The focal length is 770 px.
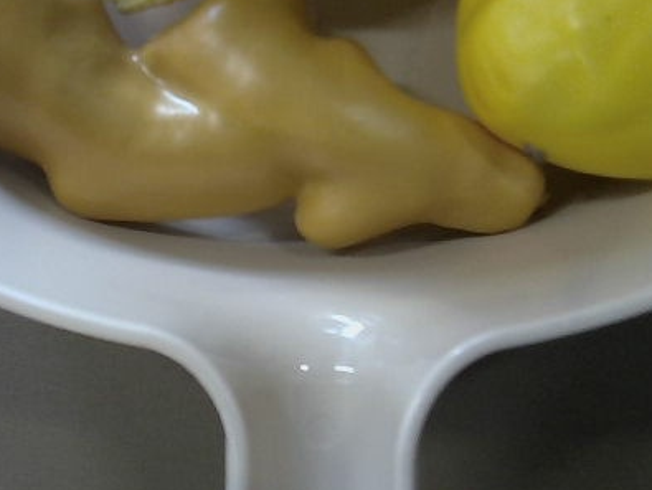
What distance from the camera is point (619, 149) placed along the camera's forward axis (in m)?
0.14

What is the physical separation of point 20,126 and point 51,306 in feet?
0.14

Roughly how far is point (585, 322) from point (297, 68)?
66 mm

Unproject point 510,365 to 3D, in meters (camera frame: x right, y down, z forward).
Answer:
(0.044, 0.029, 0.186)

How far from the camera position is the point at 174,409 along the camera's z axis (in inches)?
7.30

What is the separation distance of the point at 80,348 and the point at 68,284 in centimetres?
6.3

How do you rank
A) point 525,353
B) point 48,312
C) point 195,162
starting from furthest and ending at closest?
point 525,353 → point 195,162 → point 48,312

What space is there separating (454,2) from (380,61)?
2.0cm

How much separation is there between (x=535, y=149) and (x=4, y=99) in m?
0.10

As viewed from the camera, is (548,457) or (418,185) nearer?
(418,185)

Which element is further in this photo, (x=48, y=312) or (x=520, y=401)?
(x=520, y=401)

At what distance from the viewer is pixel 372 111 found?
142 mm

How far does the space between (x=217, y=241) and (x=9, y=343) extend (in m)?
0.07

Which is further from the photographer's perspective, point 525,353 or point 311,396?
point 525,353

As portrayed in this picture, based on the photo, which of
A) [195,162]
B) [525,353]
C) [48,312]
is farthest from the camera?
[525,353]

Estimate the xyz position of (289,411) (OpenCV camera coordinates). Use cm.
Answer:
(-0.6, 2.7, 12.1)

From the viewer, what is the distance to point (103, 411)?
0.18 meters

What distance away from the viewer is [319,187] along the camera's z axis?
0.15 m

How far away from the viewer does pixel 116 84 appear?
5.59 inches

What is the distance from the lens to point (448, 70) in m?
0.18

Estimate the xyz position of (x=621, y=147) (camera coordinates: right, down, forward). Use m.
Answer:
(0.050, -0.017, 0.138)

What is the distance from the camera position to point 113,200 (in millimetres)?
147

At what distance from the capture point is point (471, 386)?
18.6 cm
